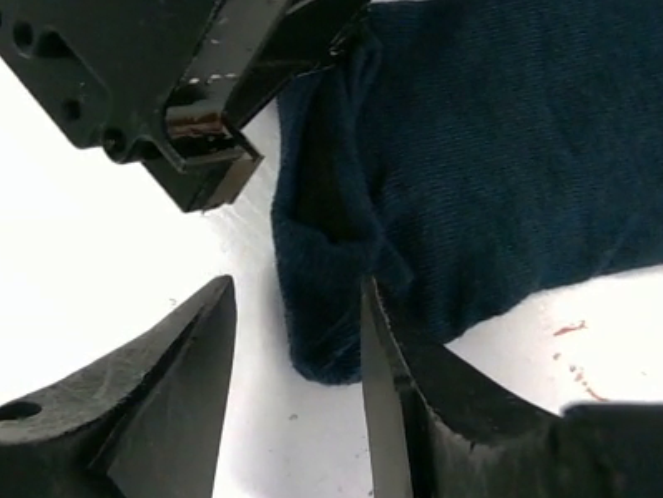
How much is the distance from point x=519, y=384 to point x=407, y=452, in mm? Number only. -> 114
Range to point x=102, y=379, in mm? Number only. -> 89
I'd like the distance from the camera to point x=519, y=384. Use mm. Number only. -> 177
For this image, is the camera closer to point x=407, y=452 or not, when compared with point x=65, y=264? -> yes
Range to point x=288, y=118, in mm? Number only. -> 161
